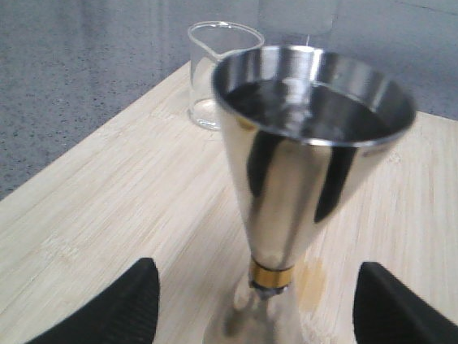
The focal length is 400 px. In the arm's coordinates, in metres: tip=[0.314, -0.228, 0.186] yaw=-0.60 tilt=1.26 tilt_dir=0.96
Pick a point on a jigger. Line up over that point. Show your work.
Jigger: pixel (295, 206)
Going straight down, the gripper lands at: (259, 287)
Error right in the picture ≈ 0.005 m
Error up in the picture ≈ -0.002 m
Picture right, in the arm's axes = (cos(yaw), sin(yaw)) = (cos(-0.60), sin(-0.60)) = (0.825, -0.565)
Picture up, in the arm's axes = (-sin(yaw), cos(yaw)) = (0.565, 0.825)
Move = error right · picture right + error up · picture up = 0.005 · (0.825, -0.565) + (-0.002) · (0.565, 0.825) = (0.003, -0.004) m
Goal = tip + move = (0.314, -0.228) + (0.003, -0.004) = (0.317, -0.232) m
Length of the move = √(0.003² + (-0.004)²) = 0.005 m
Lined up before the move (within 0.02 m)? 0.005 < 0.02, so yes
